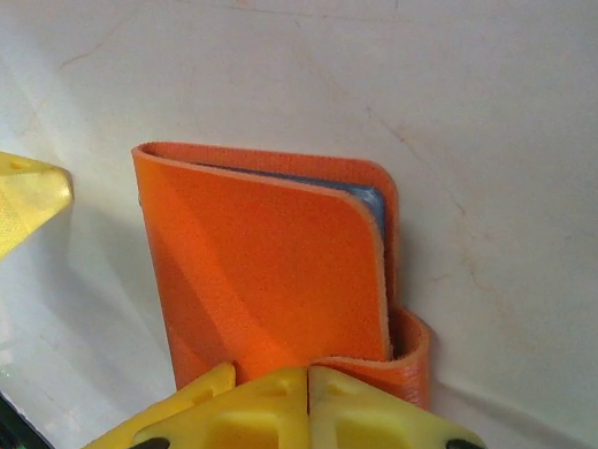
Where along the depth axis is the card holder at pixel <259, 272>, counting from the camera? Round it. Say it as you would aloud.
ten centimetres
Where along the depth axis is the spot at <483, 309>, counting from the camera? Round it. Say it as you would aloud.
eight centimetres
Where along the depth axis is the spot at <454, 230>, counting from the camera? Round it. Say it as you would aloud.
eight centimetres
